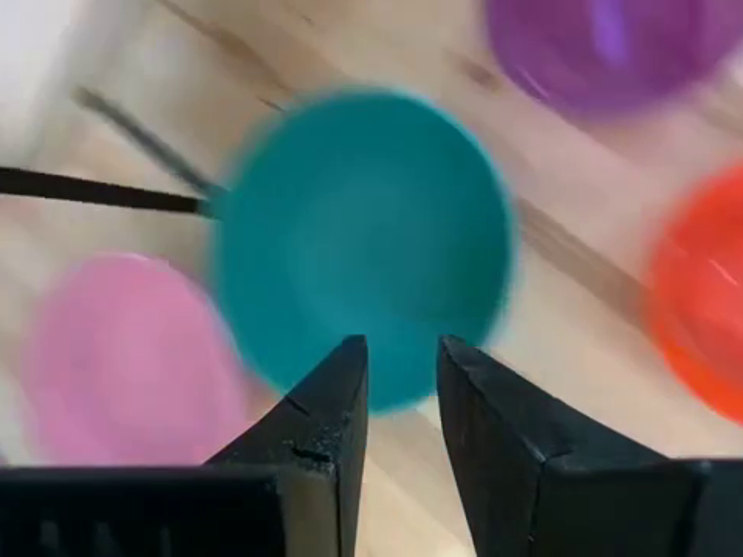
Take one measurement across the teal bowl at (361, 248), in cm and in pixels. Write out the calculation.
Real size ≈ 14.5 cm
Edge pixels: (219, 215), (509, 279)
Size in pixels = √((509 − 219)² + (279 − 215)²) = 297 px
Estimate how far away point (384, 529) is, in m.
0.30
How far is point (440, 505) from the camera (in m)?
0.29
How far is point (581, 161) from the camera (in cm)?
25.5
